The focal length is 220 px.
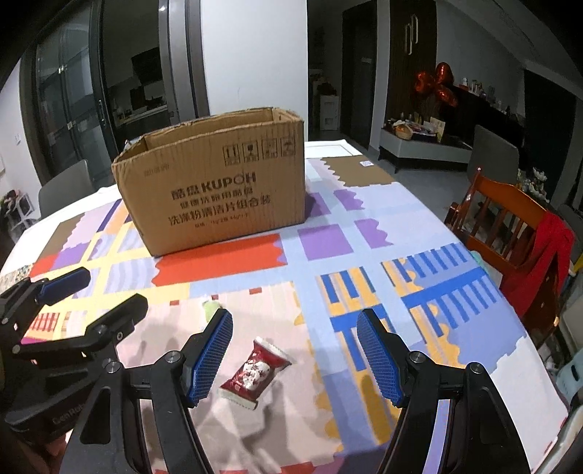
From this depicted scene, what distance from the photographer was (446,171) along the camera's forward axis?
2.266 meters

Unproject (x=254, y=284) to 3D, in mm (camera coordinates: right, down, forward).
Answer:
(-46, 39, 257)

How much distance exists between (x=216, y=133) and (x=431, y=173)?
2.732 meters

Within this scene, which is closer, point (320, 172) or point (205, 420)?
point (205, 420)

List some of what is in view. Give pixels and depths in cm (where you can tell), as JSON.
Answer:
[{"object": "wooden chair", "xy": [510, 226]}, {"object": "red-and-white wrapped snack", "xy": [254, 371], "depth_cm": 16.7}, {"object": "colourful tablecloth", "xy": [324, 240], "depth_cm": 30.7}]

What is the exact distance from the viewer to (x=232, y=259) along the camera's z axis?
286 mm

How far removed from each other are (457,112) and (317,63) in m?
2.391

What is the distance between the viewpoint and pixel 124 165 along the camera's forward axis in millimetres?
185

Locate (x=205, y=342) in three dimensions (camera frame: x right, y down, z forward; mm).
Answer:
(-38, 39, 86)

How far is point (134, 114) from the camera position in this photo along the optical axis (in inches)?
91.33

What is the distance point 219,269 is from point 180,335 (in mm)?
98

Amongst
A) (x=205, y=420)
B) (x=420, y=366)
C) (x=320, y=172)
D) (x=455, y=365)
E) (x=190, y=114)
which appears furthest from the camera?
(x=190, y=114)

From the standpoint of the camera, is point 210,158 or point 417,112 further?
point 417,112

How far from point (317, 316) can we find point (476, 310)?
0.209 metres

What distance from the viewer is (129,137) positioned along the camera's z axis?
7.761 feet

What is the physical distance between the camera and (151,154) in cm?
19.1

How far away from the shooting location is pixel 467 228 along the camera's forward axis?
1.462 meters

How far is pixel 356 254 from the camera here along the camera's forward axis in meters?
0.287
